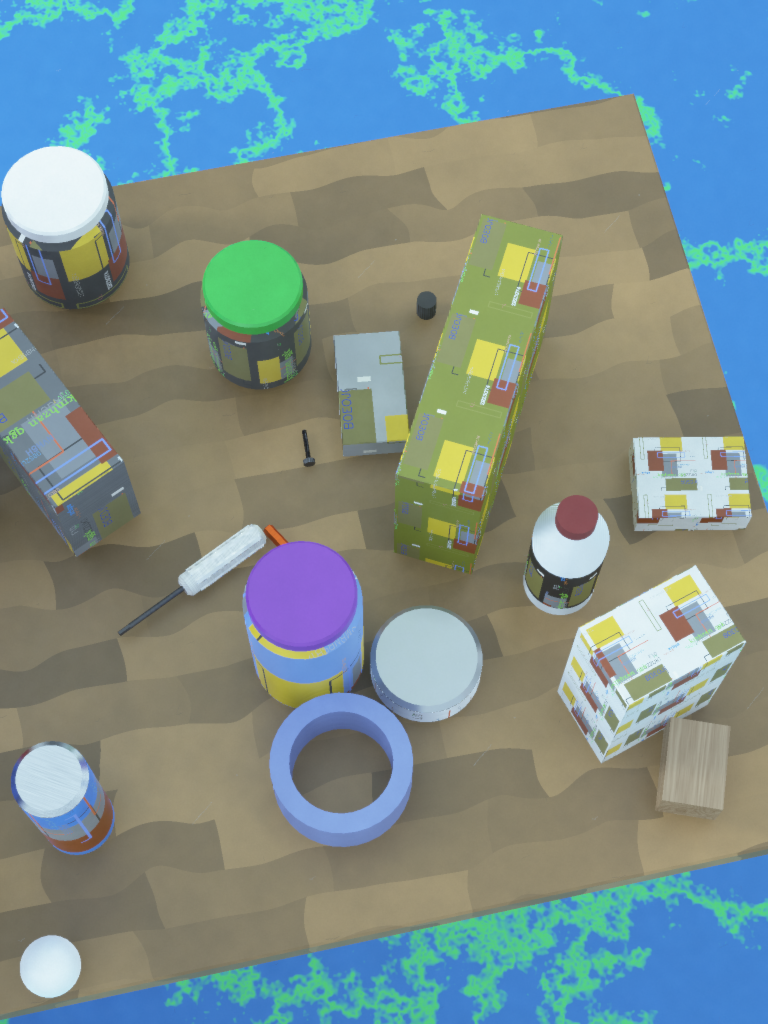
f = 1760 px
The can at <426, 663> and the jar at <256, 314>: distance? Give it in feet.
1.0

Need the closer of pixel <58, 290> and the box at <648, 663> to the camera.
box at <648, 663>

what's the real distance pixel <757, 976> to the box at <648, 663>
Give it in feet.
3.0

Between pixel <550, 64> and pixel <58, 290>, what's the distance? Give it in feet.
4.0

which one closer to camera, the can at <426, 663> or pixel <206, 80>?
can at <426, 663>

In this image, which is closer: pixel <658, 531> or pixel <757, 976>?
pixel <658, 531>

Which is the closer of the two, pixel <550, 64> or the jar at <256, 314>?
jar at <256, 314>

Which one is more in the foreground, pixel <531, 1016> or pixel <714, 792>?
pixel <714, 792>

